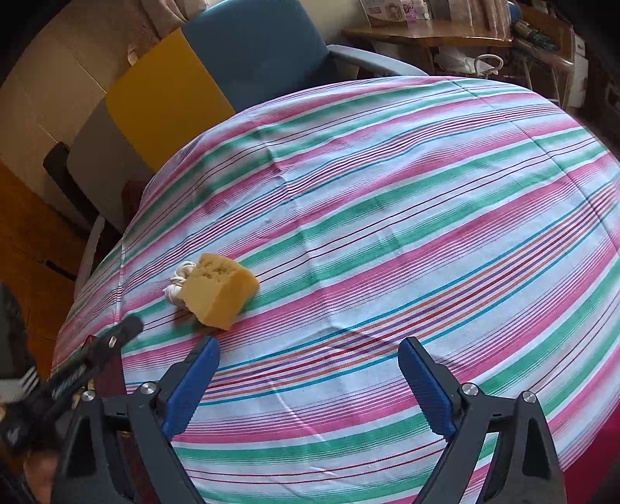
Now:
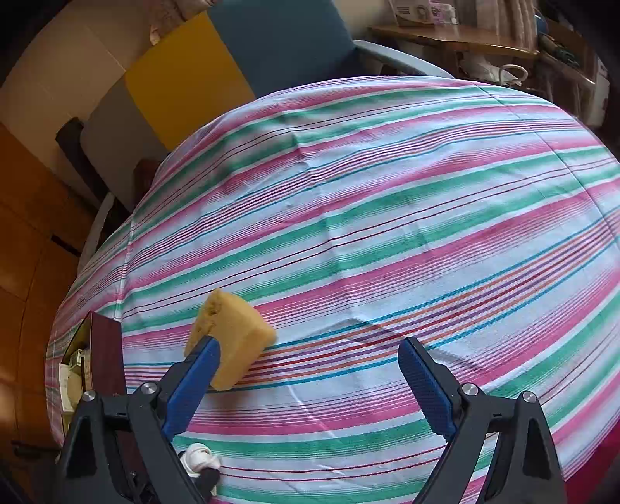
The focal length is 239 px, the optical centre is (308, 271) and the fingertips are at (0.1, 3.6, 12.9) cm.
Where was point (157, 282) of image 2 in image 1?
[150, 303]
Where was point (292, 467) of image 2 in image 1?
[287, 470]
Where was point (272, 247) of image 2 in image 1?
[253, 263]
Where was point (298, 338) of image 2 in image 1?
[282, 348]
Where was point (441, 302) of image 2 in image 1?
[417, 304]
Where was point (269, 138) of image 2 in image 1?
[246, 156]
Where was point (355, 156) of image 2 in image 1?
[328, 166]
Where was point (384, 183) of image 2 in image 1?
[358, 191]
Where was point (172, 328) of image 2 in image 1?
[167, 347]
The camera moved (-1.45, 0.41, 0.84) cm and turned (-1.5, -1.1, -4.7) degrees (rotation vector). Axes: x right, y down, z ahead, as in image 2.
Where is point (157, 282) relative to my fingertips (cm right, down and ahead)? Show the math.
In image 1: (150, 303)
Lens distortion: too large to triangulate
Estimated depth ≈ 26.6 cm
Right of the camera ≈ -19.7 cm
Down from the camera ≈ 1.5 cm
Offset = (right, down, depth) - fingertips = (-19.7, 1.5, 26.6) - (0.1, 3.6, 12.9) = (-19.8, -2.1, 13.7) cm
Would closing now pinch that exact spot? no
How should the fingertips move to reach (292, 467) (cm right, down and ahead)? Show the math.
In image 1: (287, 470)
Lens distortion: too large to triangulate
Estimated depth ≈ 13.0 cm
Right of the camera ≈ -1.2 cm
Down from the camera ≈ 14.3 cm
Offset = (right, down, depth) - fingertips = (-1.2, 14.3, 13.0) - (0.1, 3.6, 12.9) = (-1.3, 10.7, 0.1) cm
Would closing now pinch that exact spot? no
